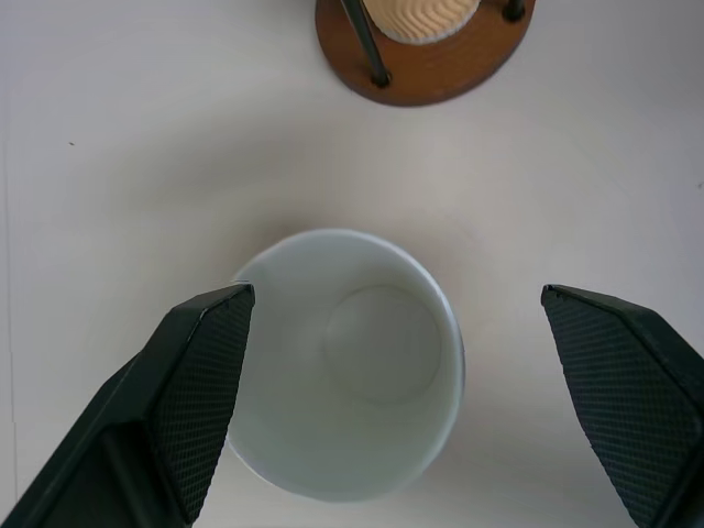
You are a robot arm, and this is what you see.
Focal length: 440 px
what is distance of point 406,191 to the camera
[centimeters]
Maybe 21.4 cm.
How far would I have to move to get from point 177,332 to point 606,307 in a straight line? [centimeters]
About 7.6 cm, straight-line.
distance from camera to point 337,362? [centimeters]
Looks like 20.1 cm.
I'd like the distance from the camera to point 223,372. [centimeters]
That's 8.2 cm.
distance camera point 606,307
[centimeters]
7.9 cm or so.
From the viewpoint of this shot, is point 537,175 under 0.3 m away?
Yes.
